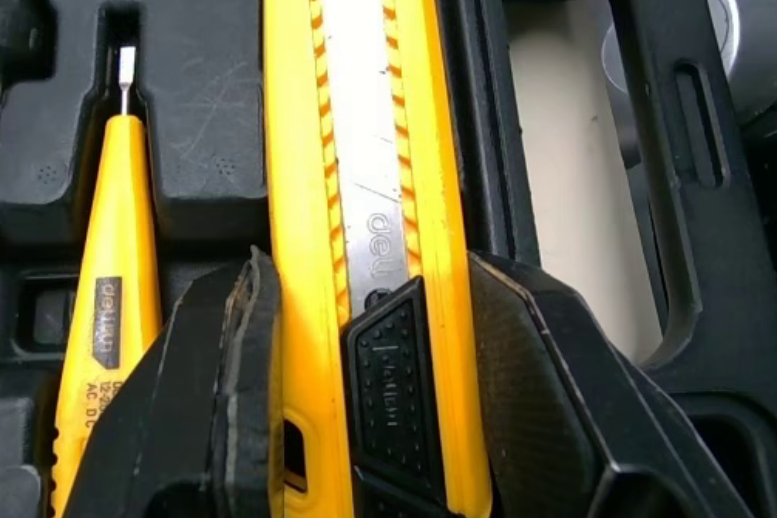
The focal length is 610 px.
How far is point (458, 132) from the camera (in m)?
0.113
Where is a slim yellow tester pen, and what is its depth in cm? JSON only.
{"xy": [104, 325], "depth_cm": 10.3}
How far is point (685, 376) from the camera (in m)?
0.106
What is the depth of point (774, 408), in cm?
10.5
